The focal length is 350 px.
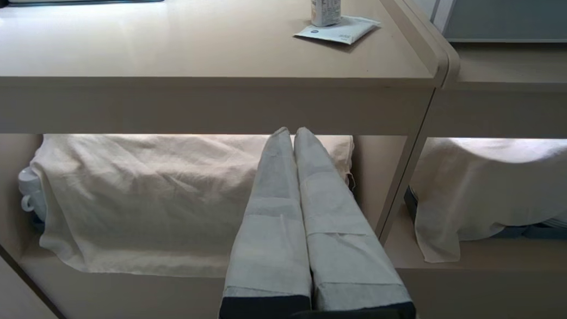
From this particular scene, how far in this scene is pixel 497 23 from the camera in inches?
20.74

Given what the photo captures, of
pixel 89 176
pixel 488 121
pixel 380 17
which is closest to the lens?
pixel 488 121

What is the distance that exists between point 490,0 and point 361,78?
8.44 inches

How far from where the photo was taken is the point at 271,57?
51.2cm

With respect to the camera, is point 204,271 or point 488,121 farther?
point 204,271

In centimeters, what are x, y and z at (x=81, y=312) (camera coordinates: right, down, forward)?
(-57.0, 43.0, 95.7)

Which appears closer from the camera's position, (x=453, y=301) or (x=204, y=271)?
(x=204, y=271)

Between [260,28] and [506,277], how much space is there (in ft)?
2.638

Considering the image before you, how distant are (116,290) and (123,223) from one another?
192mm

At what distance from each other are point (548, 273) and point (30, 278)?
1.243 m

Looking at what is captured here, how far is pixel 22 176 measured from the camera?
2.465 ft

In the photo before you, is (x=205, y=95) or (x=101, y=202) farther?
(x=101, y=202)

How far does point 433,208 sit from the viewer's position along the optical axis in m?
0.862

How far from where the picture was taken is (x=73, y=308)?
94.1cm

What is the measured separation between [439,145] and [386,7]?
32.3 cm

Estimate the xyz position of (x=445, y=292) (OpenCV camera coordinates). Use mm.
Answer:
(407, 335, 914)

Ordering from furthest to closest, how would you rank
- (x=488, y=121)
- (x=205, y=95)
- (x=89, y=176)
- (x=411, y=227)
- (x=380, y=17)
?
(x=411, y=227) → (x=89, y=176) → (x=380, y=17) → (x=488, y=121) → (x=205, y=95)

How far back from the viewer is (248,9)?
65.9 cm

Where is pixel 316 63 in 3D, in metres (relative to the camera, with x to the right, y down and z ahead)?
(0.046, -0.136, 0.504)

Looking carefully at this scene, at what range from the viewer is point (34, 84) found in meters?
0.462

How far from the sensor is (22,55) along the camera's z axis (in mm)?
500

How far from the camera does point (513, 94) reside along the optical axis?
502 millimetres

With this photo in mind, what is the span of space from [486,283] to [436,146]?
0.372 meters
